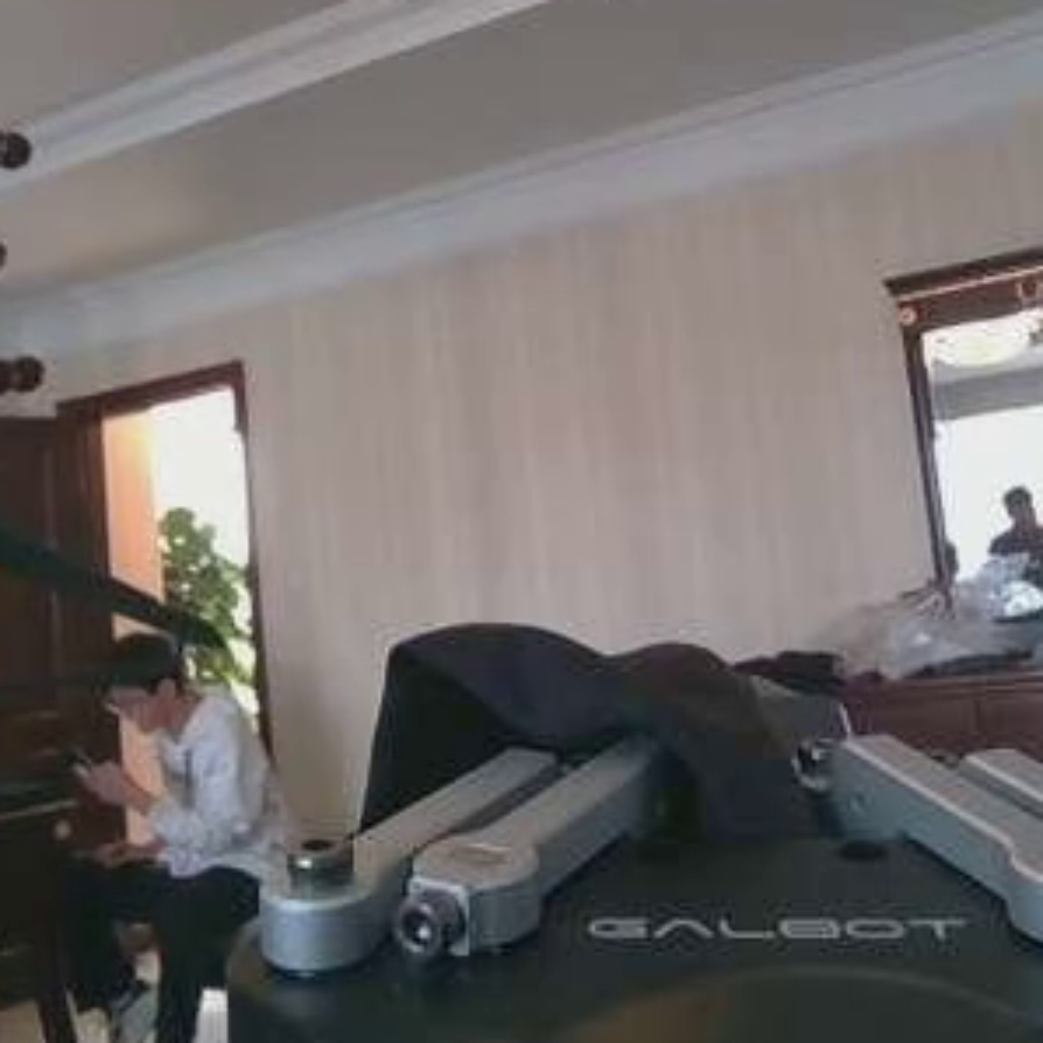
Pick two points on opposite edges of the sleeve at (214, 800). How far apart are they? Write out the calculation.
True size ≈ 33.0 cm
Edges: (183, 849), (253, 740)
Apparent size = √((253 − 183)² + (849 − 740)²) = 130 px
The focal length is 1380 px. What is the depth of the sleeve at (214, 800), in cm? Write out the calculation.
Depth = focal length × true size / apparent size = 1380 × 33.0 / 130 = 350.3 cm
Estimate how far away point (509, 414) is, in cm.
429.4
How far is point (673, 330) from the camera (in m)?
4.047
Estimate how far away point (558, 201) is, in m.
4.260
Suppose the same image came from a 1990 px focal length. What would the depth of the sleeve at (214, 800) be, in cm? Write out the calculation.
Depth = focal length × true size / apparent size = 1990 × 33.0 / 130 = 505.2 cm
